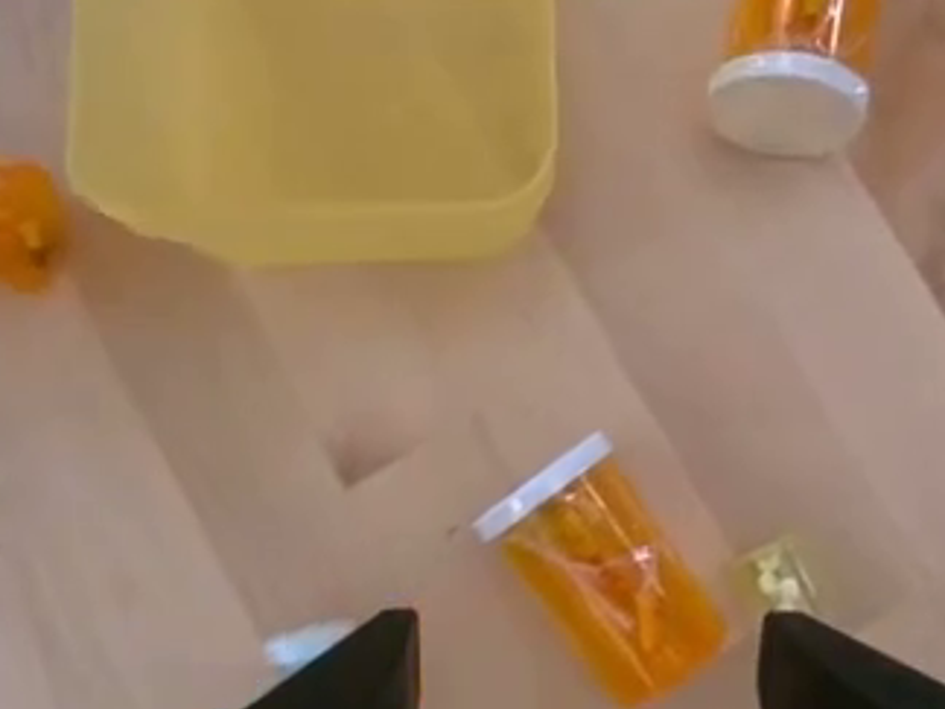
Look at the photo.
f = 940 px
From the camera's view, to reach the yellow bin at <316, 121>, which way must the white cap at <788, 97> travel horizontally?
left
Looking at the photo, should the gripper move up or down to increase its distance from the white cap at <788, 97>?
down
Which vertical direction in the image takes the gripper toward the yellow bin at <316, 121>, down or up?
up
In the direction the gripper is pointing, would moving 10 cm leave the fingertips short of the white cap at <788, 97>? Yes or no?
Yes.
